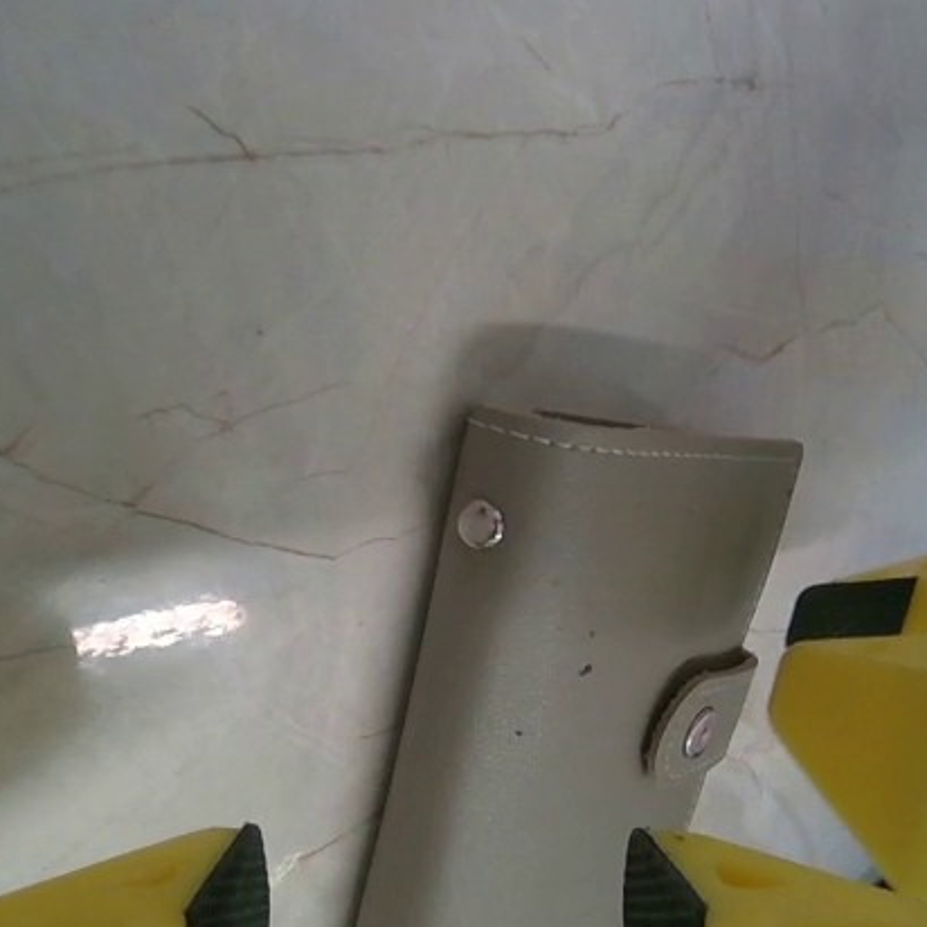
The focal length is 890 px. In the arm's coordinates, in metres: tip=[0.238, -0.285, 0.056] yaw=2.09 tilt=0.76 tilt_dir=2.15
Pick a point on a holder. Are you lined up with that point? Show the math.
Holder: at (570, 718)
Spot straight below the gripper: (245, 720)
Gap right in the image ≈ 0.043 m
Gap up in the image ≈ -0.011 m
Image right, in the arm's axes = (cos(yaw), sin(yaw)) = (cos(2.09), sin(2.09)) = (-0.496, 0.868)
Image up, in the arm's axes = (-sin(yaw), cos(yaw)) = (-0.868, -0.496)
Move = gap right * image right + gap up * image up = 0.043 * (-0.496, 0.868) + (-0.011) * (-0.868, -0.496) = (-0.012, 0.043) m
New position = tip + move = (0.238, -0.285) + (-0.012, 0.043) = (0.226, -0.242) m
Distance to move = sqrt((-0.012)^2 + 0.043^2) = 0.045 m
Lined up (within 0.02 m)? 0.045 >= 0.02, so no
